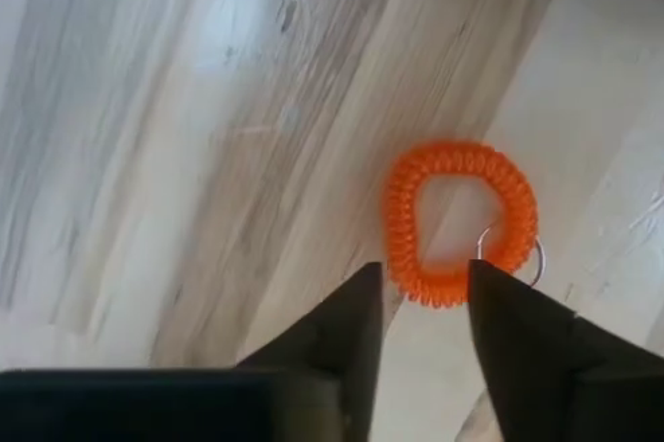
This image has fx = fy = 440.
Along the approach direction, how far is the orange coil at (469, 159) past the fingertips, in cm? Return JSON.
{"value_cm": 3.2}
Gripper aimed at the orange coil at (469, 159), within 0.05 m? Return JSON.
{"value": true}
